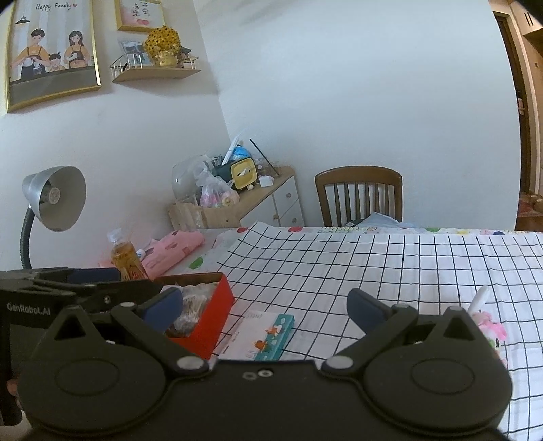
1. Is the spot at 407,237 at a shallower depth than the spot at 300,190?
Yes
2. Is the spot at 420,328 more remote from the camera than the spot at 364,193?
No
3. Which is nearer in depth, the spot at 128,53 or the spot at 291,295? Reply in plain English.
Looking at the spot at 128,53 and the spot at 291,295, what sits nearer the lens is the spot at 291,295.
4. What's the distance from my viewpoint to the spot at 188,332? Reply in plain English.
The spot at 188,332 has a depth from the camera of 14.8 inches.
